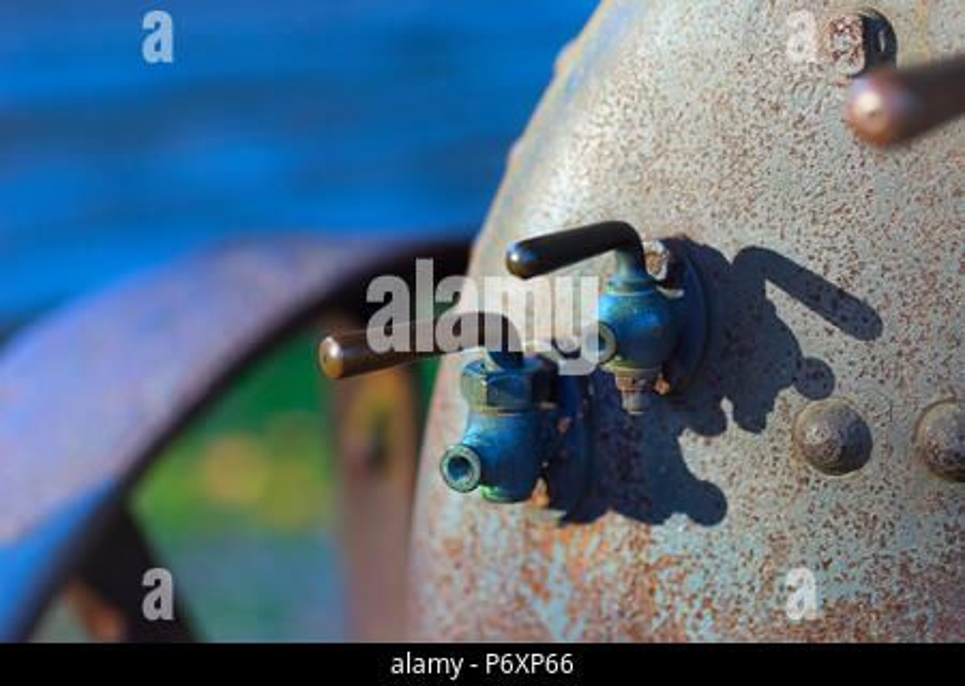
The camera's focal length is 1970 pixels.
Give me the direct distance from the black lever handle @ (423,344) to the blue painted valve @ (498,408). Report lengths in inches. A rough figure will do. Spell it out. Answer: three inches
Would a ruler show the corroded bolt @ (833,436) as wider than 3 inches? Answer: no
What is the distance between the camera and the blue painted valve @ (498,408) (inches)? A rough figure will do. Spell it out. Answer: thirty inches
What's the distance from my viewpoint to the corroded bolt @ (833,436) (inches)? A rough figure will do. Spell it out. Answer: thirty inches
